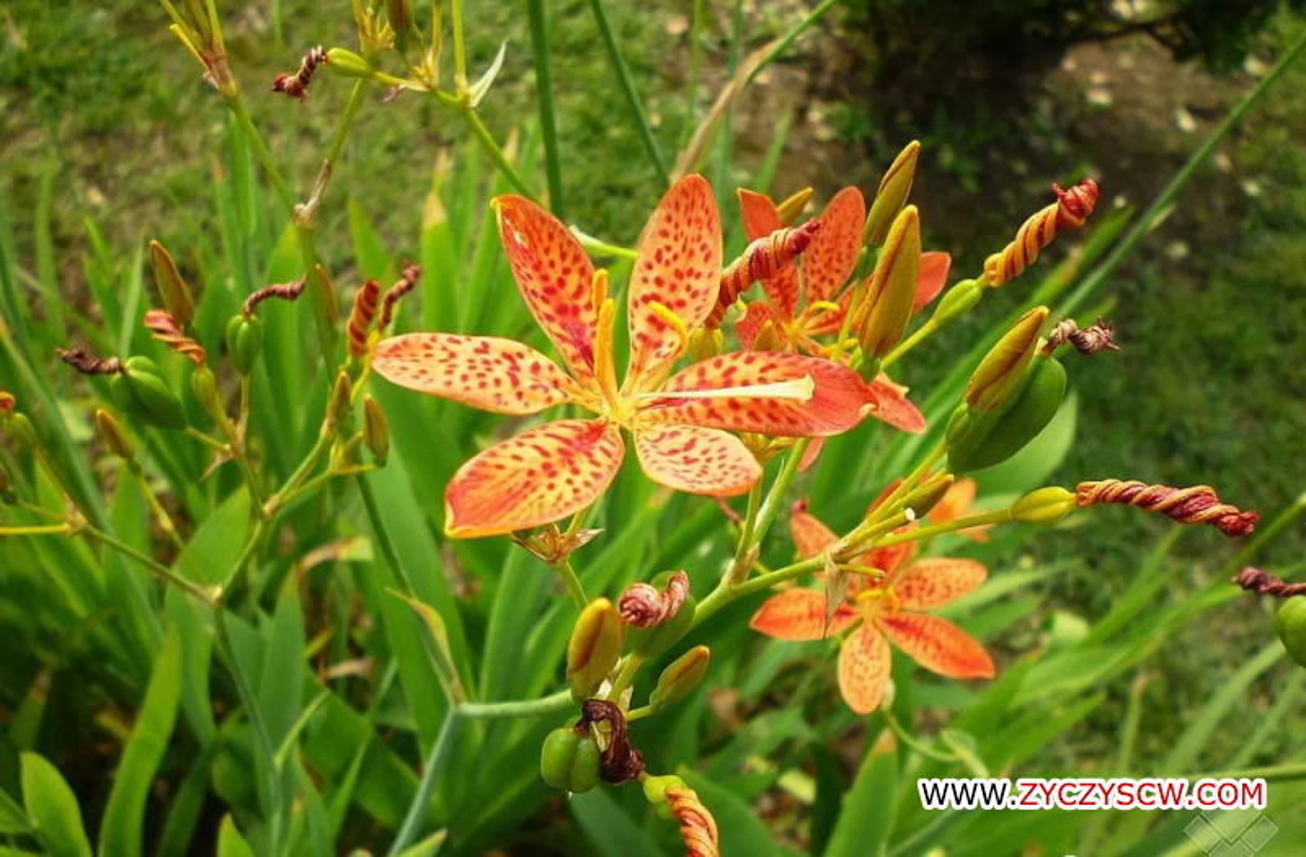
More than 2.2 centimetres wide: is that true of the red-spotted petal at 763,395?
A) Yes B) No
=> B
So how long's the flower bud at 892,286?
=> 2 centimetres
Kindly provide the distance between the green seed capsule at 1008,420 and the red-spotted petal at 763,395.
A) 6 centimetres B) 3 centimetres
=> B
